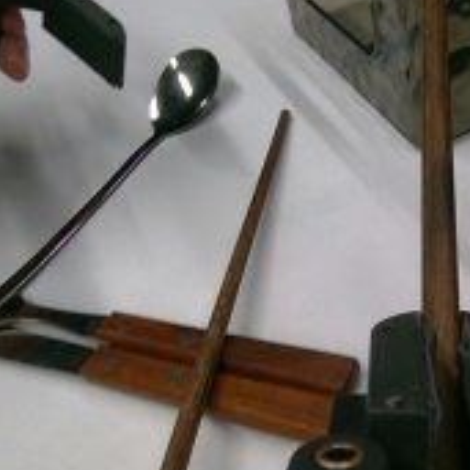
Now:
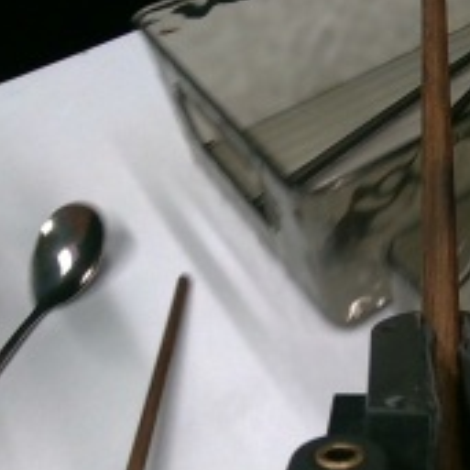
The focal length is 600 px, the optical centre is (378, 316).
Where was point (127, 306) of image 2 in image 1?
[235, 134]
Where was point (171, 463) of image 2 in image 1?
[275, 239]
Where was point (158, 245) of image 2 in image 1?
[261, 92]
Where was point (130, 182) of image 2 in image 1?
[237, 48]
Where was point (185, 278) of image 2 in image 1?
[287, 112]
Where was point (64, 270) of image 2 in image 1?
[187, 96]
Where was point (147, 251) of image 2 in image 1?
[251, 96]
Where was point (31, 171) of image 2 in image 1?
[150, 39]
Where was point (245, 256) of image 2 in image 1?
[340, 100]
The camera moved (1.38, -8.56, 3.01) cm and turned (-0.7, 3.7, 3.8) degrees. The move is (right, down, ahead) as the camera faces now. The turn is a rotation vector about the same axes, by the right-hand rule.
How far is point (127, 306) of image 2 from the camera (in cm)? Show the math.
Same point in image 1: (235, 134)
Lens distortion: small
Without the rotation = (235, 134) rotated by (0.7, -3.7, -3.8) degrees = (180, 134)
Disparity in y = 134 − 306 = -172 px
Pixels from centre = 134 − 316 = -182 px
Depth = (focal length × move down − pixels from centre × move ahead) / disparity = (600 × (-8.56) − (-182) × 3.01) / (-172) = (-5136 − (-547.82)) / (-172) = -4588.18 / (-172) = 26.7 cm
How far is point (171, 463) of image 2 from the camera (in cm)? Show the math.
Same point in image 1: (275, 239)
Lens distortion: small
Without the rotation = (275, 239) rotated by (0.7, -3.7, -3.8) degrees = (229, 239)
Disparity in y = 239 − 463 = -224 px
Pixels from centre = 239 − 316 = -77 px
Depth = (focal length × move down − pixels from centre × move ahead) / disparity = (600 × (-8.56) − (-77) × 3.01) / (-224) = (-5136 − (-231.77)) / (-224) = -4904.23 / (-224) = 21.9 cm
